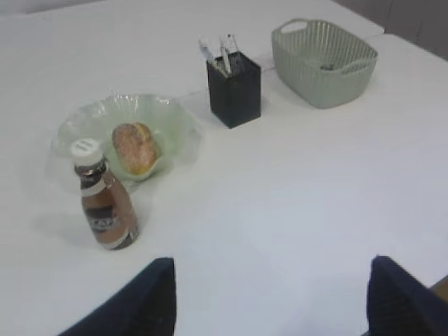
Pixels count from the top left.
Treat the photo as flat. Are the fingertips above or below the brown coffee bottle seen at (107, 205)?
below
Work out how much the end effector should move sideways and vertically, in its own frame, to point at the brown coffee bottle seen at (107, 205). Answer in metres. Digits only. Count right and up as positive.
-0.197, -0.136
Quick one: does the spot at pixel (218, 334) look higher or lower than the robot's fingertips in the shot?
lower
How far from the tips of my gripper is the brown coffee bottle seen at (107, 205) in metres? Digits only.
0.424
